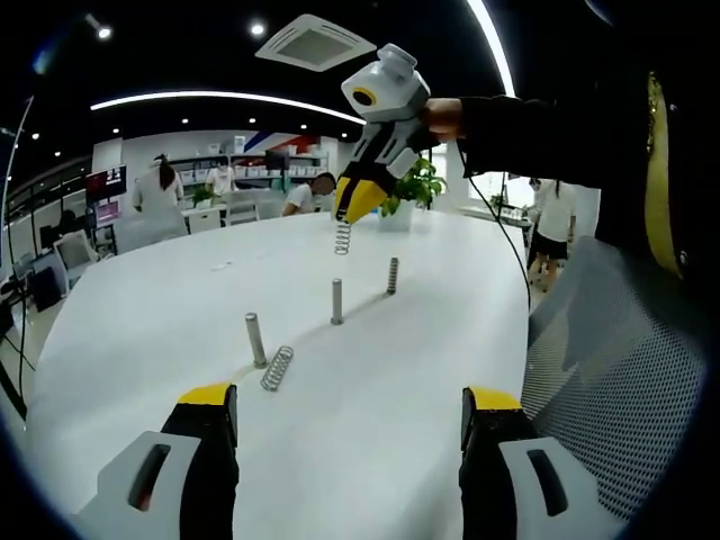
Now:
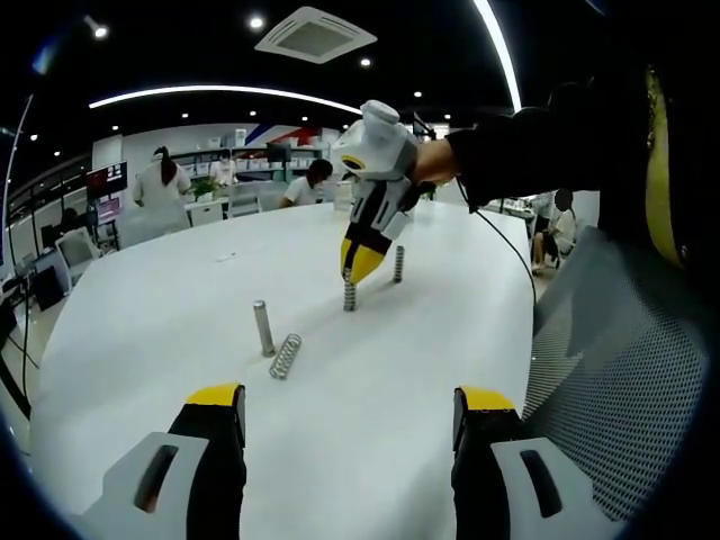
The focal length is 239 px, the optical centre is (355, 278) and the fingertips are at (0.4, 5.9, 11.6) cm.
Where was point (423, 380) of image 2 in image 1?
[419, 390]
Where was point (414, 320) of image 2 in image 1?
[408, 329]
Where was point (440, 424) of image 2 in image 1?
[442, 430]
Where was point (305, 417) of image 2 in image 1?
[296, 428]
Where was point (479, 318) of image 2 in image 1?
[473, 329]
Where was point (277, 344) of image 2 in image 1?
[269, 356]
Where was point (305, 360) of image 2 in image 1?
[298, 371]
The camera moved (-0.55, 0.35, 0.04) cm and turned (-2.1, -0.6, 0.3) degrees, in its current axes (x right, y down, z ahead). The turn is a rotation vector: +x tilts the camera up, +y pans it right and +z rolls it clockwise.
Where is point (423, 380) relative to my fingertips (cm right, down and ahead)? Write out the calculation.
Same point in image 1: (419, 390)
Lens distortion: small
Without the rotation = (419, 390) rotated by (2.1, 0.6, -0.3) degrees = (421, 379)
Shift in x = 421 − 423 = -2 px, too small to triangulate
Estimated depth ≈ 19.2 cm
Right of the camera ≈ 6.1 cm
Down from the camera ≈ 9.1 cm
Offset = (right, down, depth) − fingertips = (6.1, 9.1, 19.2) − (0.4, 5.9, 11.6) = (5.7, 3.2, 7.6) cm
Would closing now pinch that exact spot? no
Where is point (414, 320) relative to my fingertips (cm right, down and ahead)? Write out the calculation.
Same point in image 1: (408, 329)
Lens distortion: small
Without the rotation = (408, 329) rotated by (2.1, 0.6, -0.3) degrees = (410, 320)
Shift in x = 410 − 414 = -4 px, too small to triangulate
Estimated depth ≈ 28.3 cm
Right of the camera ≈ 7.3 cm
Down from the camera ≈ 5.1 cm
Offset = (right, down, depth) − fingertips = (7.3, 5.1, 28.3) − (0.4, 5.9, 11.6) = (6.9, -0.8, 16.7) cm
Would closing now pinch that exact spot? no
